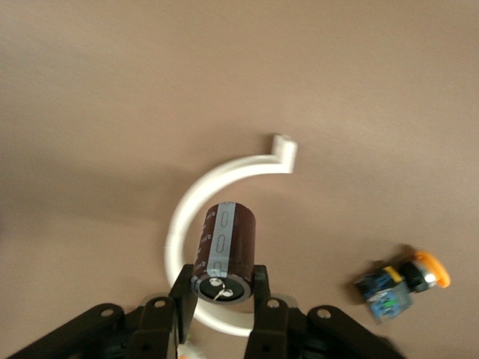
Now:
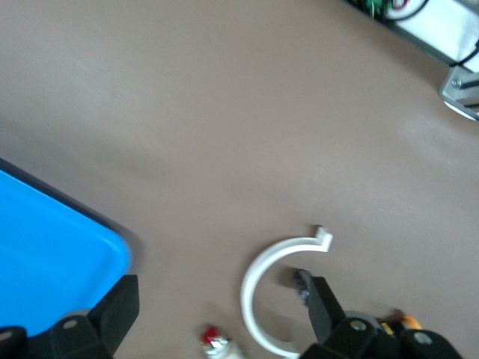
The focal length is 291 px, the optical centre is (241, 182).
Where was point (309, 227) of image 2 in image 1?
[261, 140]
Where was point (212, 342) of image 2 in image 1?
hidden
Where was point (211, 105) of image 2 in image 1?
out of view
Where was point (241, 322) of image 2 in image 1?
hidden
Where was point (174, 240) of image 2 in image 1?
[37, 188]
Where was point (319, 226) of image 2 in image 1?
[276, 135]
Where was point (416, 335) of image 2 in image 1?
on the gripper
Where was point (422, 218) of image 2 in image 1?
[436, 104]
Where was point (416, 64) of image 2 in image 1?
out of view
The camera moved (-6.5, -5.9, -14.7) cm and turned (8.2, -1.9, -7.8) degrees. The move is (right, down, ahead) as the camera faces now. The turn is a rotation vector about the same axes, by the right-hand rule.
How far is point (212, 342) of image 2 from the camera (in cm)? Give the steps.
Same point in image 1: hidden, so can't triangulate
Depth: about 37.3 cm
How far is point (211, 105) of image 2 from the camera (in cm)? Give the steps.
Same point in image 1: out of view, so can't triangulate
Depth: about 35.6 cm
